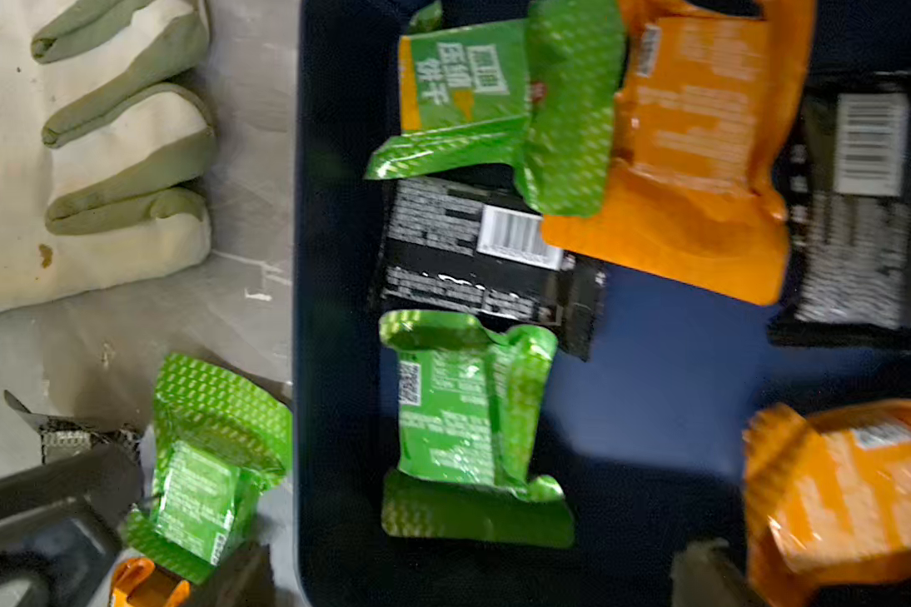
If this picture were rotated 180 degrees, would the green cookie packet seen at (472,376) end up to the left or right of the orange cookie packet seen at (866,484)?
A) right
B) left

A

Wedging a spacer between the green cookie packet seen at (472,376) and the orange cookie packet seen at (866,484), should it be placed just left or right of the orange cookie packet seen at (866,484) in the image?
A) left
B) right

A

To push the glove toward the gripper, which side of it should your hand go on, left or right, as seen from the camera?
A) right
B) left

B

A hand reaching in from which edge of the photo is less likely to knock the glove, left or right?
A) right
B) left

A

Would a camera move just long enough to touch the orange cookie packet seen at (866,484) be too short to touch the glove?
A) yes
B) no

A

